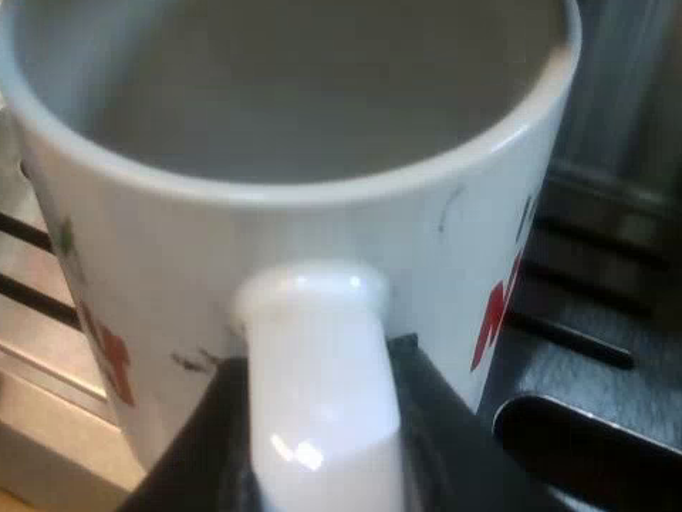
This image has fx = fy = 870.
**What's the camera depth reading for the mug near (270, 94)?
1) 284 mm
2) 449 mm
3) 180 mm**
3

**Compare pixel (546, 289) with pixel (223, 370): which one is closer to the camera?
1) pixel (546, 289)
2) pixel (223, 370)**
2

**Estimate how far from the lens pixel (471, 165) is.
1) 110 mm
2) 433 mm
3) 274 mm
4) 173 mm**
1

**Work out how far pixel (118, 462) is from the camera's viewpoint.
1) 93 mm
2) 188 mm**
2

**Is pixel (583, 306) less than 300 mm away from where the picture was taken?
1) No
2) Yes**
2

